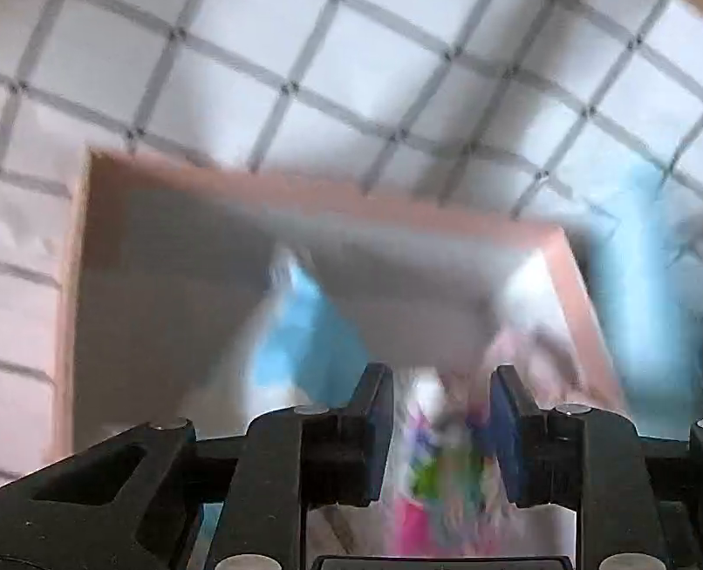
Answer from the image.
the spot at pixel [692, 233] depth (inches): 12.5
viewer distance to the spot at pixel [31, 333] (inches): 8.1
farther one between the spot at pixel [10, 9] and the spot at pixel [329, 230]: spot at pixel [329, 230]
